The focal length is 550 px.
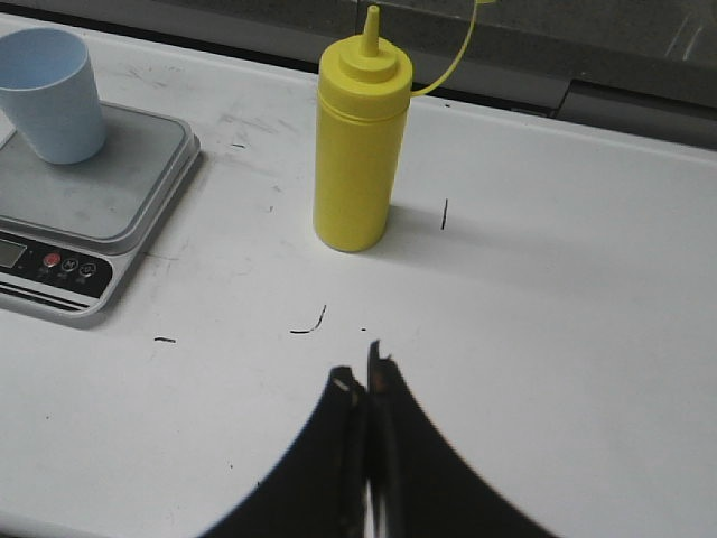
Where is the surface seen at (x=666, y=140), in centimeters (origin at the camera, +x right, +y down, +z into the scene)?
(34.0, -12.6, 60.9)

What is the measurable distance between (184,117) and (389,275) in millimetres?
269

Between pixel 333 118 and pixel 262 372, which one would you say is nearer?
pixel 333 118

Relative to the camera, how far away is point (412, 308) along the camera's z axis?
450 mm

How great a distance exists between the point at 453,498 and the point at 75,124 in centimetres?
43.5

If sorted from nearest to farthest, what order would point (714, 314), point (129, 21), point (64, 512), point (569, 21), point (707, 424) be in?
point (64, 512) < point (707, 424) < point (714, 314) < point (569, 21) < point (129, 21)

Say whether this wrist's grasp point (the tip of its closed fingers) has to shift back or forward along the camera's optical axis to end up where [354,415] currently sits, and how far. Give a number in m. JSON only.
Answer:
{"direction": "back", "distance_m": 0.027}

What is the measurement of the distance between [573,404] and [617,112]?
0.342 meters

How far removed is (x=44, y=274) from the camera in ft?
1.344

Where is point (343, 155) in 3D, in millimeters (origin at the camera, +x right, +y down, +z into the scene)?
(-8, -71, 389)

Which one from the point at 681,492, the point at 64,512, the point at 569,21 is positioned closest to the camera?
the point at 64,512

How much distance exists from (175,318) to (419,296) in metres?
0.195

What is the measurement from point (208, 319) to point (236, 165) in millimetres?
167

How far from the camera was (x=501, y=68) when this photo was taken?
0.577 meters

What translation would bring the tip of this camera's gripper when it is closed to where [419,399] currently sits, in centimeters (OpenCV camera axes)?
(4.4, 7.3, 28.8)

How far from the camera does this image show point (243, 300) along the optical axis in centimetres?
43.8

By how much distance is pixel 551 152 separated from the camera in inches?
22.65

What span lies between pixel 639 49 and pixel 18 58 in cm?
53.6

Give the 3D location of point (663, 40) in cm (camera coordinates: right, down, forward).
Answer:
(30.0, -20.9, 54.0)

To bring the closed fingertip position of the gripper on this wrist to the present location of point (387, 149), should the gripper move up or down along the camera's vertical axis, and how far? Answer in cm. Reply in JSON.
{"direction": "up", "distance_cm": 10.7}

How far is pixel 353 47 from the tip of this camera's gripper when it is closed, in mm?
287

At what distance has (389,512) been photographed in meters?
0.066

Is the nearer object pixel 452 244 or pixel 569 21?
pixel 452 244

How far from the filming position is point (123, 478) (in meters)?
0.354

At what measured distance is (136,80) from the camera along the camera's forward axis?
58.3cm

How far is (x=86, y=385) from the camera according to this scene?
0.387m

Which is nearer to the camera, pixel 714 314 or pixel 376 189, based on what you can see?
pixel 376 189
